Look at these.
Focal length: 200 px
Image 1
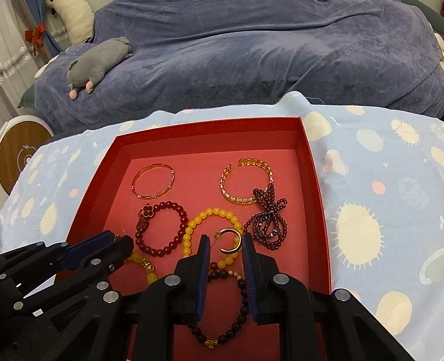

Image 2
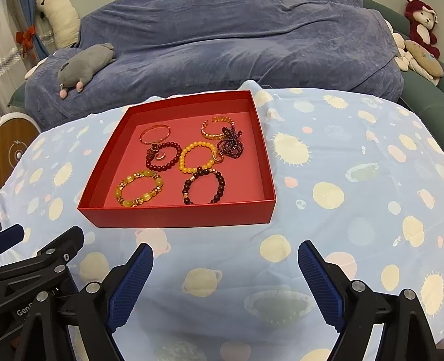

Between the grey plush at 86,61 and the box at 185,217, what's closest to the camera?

The box.

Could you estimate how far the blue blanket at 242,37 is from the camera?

97 centimetres.

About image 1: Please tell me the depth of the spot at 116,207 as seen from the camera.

24 centimetres.

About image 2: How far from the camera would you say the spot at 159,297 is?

19 centimetres.

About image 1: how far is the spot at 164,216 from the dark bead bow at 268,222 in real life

11 centimetres.

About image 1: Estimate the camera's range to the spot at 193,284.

8 centimetres.

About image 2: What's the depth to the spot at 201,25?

95 centimetres.

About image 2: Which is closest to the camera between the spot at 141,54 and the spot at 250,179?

The spot at 250,179.

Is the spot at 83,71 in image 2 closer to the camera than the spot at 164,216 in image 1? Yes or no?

No.

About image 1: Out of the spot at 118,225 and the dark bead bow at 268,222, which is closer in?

The dark bead bow at 268,222.

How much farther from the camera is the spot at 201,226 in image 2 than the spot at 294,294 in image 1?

17 centimetres.

